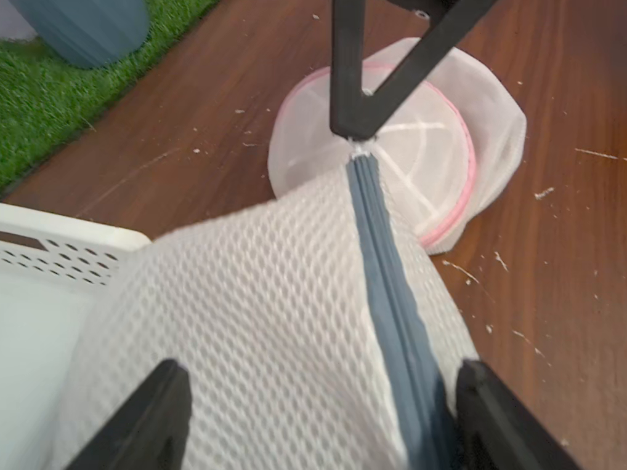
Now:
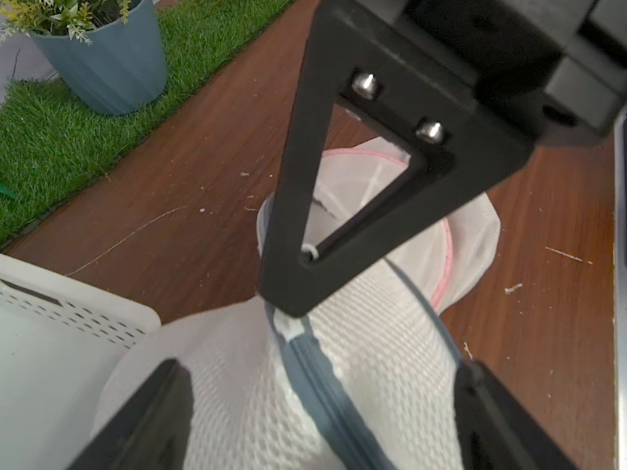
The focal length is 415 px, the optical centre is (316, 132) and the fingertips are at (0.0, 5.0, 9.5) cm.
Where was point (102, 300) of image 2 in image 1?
[87, 231]
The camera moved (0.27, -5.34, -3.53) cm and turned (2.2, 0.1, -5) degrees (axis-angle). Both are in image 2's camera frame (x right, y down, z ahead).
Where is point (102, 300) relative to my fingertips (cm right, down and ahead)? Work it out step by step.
In image 1: (87, 231)
Lens distortion: small, but non-square pixels can throw off triangulation
Depth ≈ 28.1 cm
Right of the camera ≈ -14.5 cm
Down from the camera ≈ 10.6 cm
Offset = (right, down, depth) - fingertips = (-14.5, 10.6, 28.1) - (0.0, 5.0, 9.5) = (-14.5, 5.6, 18.6) cm
If I closed now, would that point be between the fingertips? no
